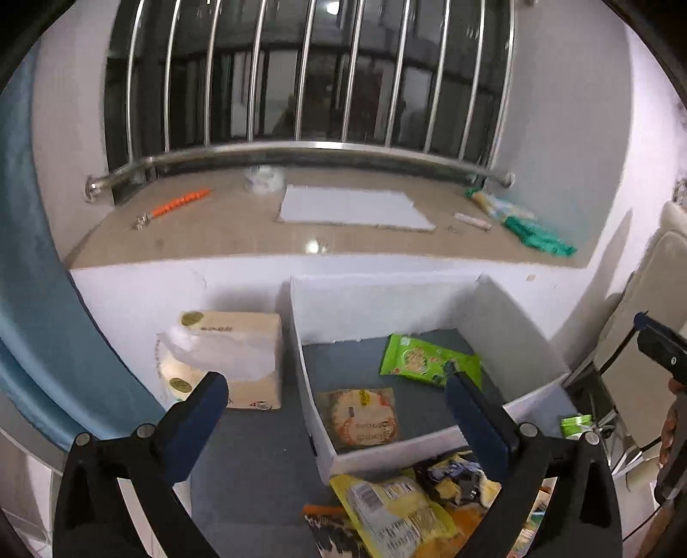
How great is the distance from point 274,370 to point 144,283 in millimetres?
255

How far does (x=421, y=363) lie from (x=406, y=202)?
0.360m

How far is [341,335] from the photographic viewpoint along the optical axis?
374 millimetres

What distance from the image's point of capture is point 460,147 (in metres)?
0.674

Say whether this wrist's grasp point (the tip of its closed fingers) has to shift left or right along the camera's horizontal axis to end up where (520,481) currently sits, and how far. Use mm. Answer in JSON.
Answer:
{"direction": "right", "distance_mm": 47}

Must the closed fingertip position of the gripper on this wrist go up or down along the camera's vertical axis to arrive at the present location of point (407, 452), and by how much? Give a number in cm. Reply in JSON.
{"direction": "down", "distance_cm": 9.0}

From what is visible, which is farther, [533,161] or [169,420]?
[533,161]

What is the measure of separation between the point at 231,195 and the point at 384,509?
0.588 meters

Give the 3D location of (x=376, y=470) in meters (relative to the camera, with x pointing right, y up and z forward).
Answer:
(0.035, -0.159, 0.204)

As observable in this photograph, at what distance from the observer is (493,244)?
45.7 cm

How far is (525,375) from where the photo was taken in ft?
0.920

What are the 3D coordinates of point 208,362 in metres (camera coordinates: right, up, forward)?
(-0.127, -0.064, 0.230)

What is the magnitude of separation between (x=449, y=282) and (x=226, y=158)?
0.738 meters

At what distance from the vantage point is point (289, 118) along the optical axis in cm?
59.9

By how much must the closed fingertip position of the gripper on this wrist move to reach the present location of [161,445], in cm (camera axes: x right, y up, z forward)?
(-5.2, -0.9, -7.4)

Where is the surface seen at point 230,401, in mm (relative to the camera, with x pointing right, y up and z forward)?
(-122, -117, 264)

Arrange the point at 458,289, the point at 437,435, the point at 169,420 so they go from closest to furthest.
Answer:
the point at 169,420, the point at 437,435, the point at 458,289

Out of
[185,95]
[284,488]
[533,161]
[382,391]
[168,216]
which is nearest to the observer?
[284,488]

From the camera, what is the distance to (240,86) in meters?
0.508

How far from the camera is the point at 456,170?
0.847 m

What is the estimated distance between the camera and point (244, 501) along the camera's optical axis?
197 mm

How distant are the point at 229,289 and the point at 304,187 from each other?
0.334m

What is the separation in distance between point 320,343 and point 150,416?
0.508 meters

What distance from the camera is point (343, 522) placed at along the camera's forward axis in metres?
0.175

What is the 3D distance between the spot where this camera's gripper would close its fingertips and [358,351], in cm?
24.5

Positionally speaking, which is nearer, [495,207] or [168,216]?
[168,216]
